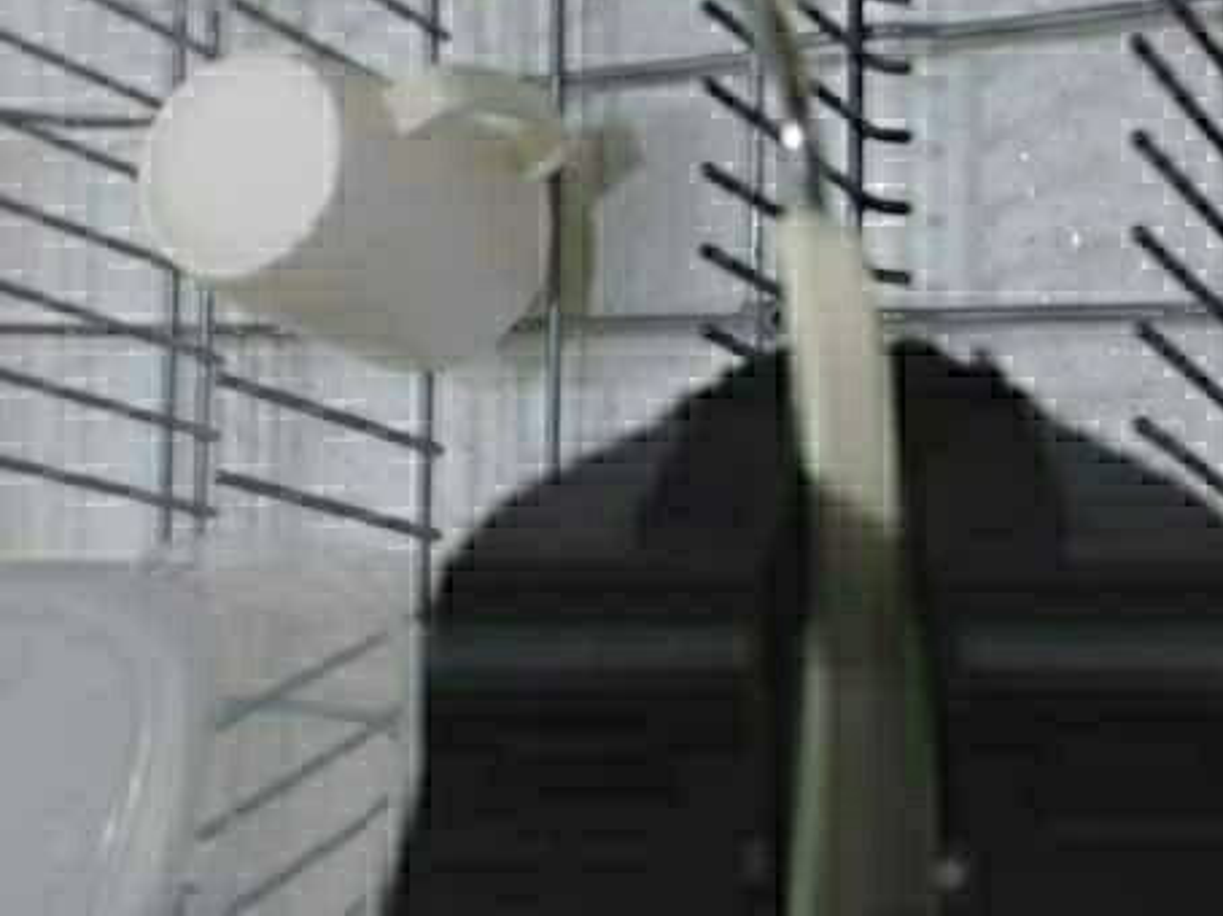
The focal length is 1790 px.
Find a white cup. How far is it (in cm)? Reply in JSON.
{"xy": [327, 200], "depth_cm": 40.7}
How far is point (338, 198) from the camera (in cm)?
40.9
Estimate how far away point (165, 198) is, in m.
0.418
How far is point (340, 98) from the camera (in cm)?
40.9
